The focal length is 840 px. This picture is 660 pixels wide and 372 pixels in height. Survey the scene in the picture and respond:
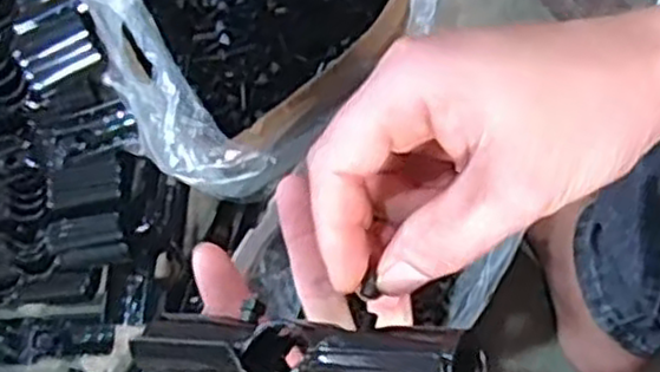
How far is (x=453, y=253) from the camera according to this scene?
0.27m

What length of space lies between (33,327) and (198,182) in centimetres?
17.9

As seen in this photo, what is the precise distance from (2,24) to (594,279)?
436 mm

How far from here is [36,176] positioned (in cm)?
59.6

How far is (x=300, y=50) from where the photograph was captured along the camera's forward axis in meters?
0.61

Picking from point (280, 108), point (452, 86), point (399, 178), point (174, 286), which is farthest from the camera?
point (174, 286)

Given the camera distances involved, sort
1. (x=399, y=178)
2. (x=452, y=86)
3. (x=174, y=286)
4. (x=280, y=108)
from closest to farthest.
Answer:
(x=452, y=86) → (x=399, y=178) → (x=280, y=108) → (x=174, y=286)

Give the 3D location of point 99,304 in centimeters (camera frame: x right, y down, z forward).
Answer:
(-17.4, 8.9, 63.8)

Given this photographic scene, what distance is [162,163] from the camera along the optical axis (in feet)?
1.88

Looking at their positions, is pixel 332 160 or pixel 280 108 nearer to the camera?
pixel 332 160

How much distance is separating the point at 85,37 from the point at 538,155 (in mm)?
419

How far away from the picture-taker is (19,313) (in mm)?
637

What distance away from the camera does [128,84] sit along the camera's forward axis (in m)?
0.57

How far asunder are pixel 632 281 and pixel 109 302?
37.4cm

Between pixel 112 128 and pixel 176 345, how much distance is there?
0.31 meters

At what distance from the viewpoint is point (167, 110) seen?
1.800ft

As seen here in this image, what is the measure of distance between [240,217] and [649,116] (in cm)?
42.3

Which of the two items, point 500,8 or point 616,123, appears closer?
point 616,123

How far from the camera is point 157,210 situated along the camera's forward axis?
2.118 feet

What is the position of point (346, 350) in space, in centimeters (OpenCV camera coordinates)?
(0.5, 5.4, 27.9)

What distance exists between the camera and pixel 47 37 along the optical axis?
587mm

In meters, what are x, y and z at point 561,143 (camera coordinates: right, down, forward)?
(0.071, -0.013, 0.256)

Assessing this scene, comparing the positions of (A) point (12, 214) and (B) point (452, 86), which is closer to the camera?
(B) point (452, 86)
